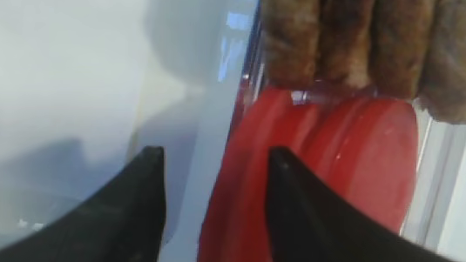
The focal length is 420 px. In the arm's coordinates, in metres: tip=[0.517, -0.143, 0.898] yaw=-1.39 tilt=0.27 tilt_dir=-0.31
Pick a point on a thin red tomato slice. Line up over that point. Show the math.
Thin red tomato slice: pixel (371, 174)
Going straight down, the gripper lands at: (213, 169)
Offset right in the picture ≈ 0.063 m
Offset up in the picture ≈ -0.011 m
Picture right, in the arm's axes = (cos(yaw), sin(yaw)) = (cos(-1.39), sin(-1.39)) = (0.180, -0.984)
Picture up, in the arm's axes = (-sin(yaw), cos(yaw)) = (0.984, 0.180)
Move = offset right * picture right + offset up * picture up = 0.063 * (0.180, -0.984) + (-0.011) * (0.984, 0.180) = (0.001, -0.064) m
Goal = tip + move = (0.517, -0.143) + (0.001, -0.064) = (0.518, -0.207) m
Length of the move = sqrt(0.001^2 + (-0.064)^2) = 0.064 m
Lined up before the move (within 0.02 m)? 0.064 >= 0.02, so no
